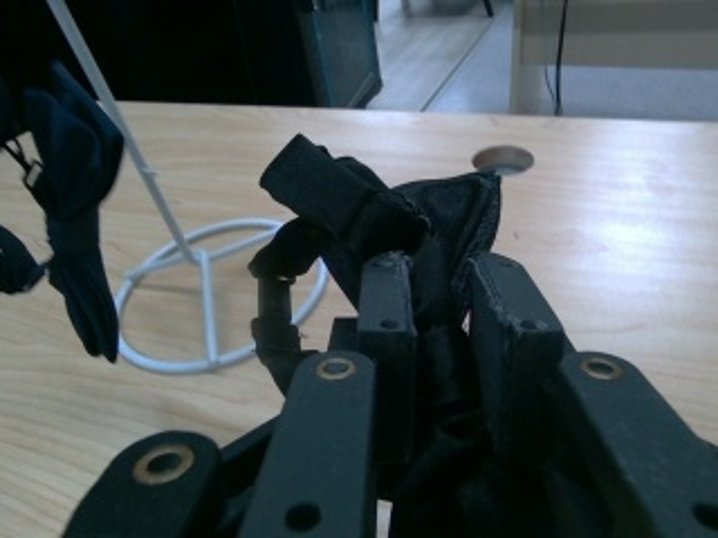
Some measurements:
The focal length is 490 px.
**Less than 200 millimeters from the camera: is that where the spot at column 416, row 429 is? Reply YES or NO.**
YES

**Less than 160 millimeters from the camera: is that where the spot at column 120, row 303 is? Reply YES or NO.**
NO

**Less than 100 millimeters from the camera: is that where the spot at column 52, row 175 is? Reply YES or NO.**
NO

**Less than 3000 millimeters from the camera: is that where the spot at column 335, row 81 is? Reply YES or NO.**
YES

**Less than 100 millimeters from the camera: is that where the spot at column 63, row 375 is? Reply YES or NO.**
NO

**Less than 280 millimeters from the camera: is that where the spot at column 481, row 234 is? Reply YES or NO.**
YES

